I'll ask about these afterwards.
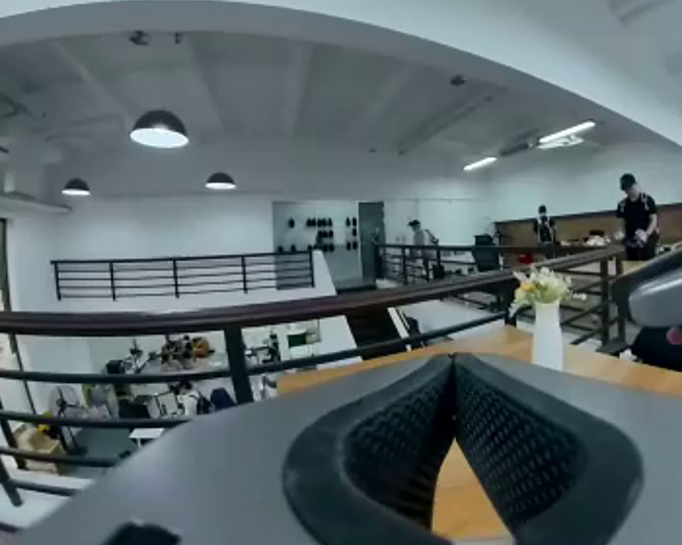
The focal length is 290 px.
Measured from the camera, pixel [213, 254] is 6.75 metres away.
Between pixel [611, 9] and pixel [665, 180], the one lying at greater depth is pixel [665, 180].
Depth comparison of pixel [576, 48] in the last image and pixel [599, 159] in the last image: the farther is pixel [599, 159] in the last image.
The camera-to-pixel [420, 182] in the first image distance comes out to 6.90 metres.
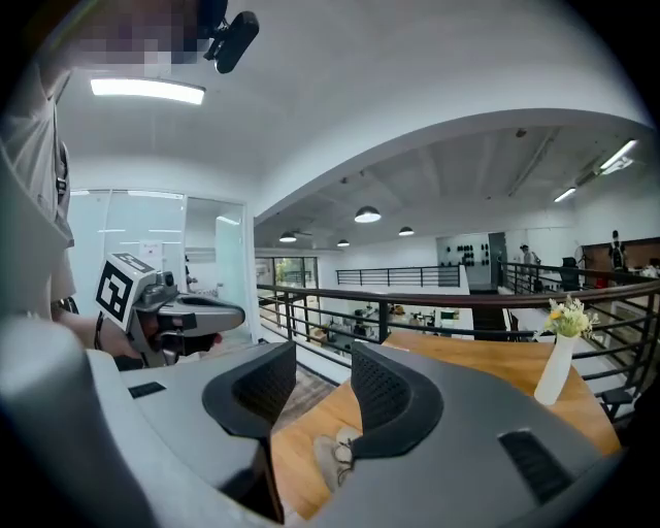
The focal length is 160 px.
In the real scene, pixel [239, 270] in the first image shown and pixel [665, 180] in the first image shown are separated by 9.07 metres, point to point.
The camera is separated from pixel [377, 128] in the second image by 1.05 metres.
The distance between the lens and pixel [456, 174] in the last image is 3.36 metres.
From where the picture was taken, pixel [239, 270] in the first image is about 6.93 metres away.
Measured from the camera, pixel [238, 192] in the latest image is 2.30 metres away.
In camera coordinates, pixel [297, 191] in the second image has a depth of 1.79 metres.
